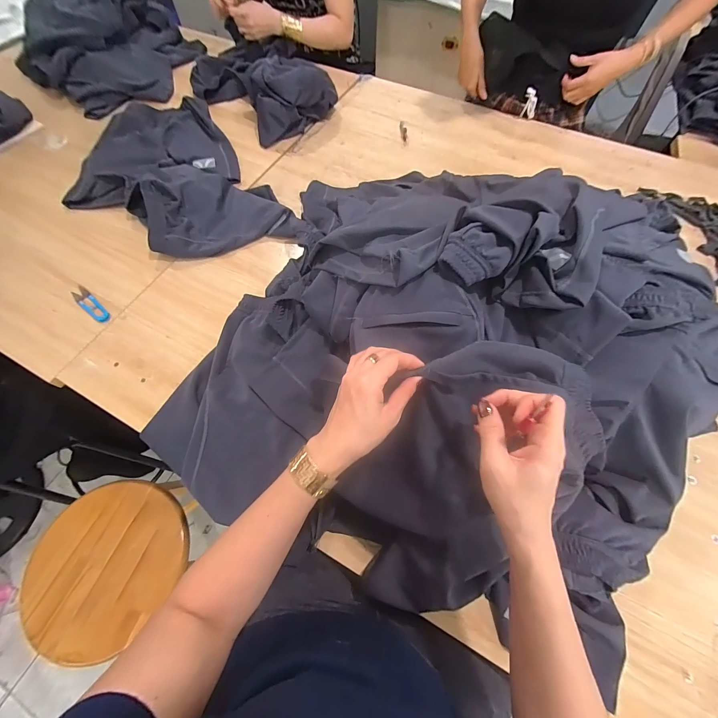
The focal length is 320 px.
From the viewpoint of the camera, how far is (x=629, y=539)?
1.215 feet

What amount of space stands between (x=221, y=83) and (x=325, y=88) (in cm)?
33.5

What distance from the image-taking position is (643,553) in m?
0.38

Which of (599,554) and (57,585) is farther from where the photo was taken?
(57,585)

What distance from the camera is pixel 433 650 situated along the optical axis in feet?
1.31

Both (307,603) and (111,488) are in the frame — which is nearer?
(307,603)

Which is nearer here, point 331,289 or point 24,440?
point 331,289

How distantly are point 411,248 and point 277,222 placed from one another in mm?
408

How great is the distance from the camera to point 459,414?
1.140ft

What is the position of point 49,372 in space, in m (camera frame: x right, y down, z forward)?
(-0.551, 0.024, 0.566)

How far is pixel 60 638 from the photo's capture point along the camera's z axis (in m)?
0.53

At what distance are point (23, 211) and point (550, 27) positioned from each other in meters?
1.33

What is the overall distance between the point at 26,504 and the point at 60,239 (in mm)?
1042

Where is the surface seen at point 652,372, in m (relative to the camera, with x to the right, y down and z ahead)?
(0.332, 0.015, 0.359)

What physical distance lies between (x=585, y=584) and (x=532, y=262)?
38.8 cm

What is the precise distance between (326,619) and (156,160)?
1.01 m

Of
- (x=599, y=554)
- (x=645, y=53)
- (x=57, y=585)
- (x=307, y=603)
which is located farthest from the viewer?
(x=645, y=53)

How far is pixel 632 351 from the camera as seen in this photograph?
37.3 cm

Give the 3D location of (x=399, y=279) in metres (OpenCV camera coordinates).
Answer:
(0.052, -0.102, 0.408)

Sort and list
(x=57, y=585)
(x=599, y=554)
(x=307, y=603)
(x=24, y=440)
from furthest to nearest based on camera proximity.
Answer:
(x=24, y=440)
(x=57, y=585)
(x=307, y=603)
(x=599, y=554)

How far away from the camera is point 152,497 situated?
0.63 metres

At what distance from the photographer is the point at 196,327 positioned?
60.9 cm

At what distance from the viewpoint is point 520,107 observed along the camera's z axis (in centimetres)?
87.6
